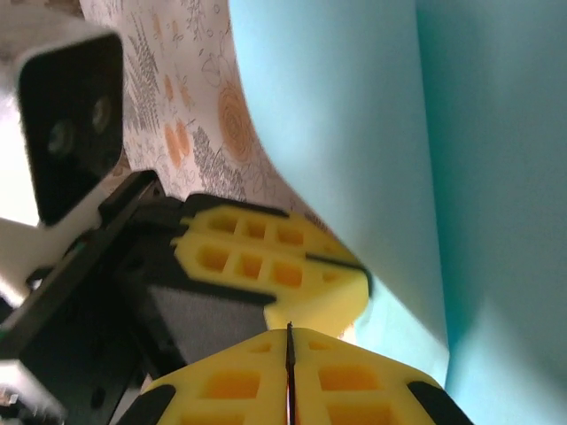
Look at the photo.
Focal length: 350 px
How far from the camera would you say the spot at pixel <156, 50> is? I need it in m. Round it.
0.27 metres
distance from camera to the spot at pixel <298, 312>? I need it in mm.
97 millimetres
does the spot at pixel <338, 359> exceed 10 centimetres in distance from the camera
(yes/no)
No
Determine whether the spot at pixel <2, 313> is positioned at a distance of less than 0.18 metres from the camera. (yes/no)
Yes
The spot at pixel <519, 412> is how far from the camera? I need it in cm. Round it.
8 centimetres
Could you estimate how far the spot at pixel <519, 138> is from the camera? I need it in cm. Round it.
7 centimetres
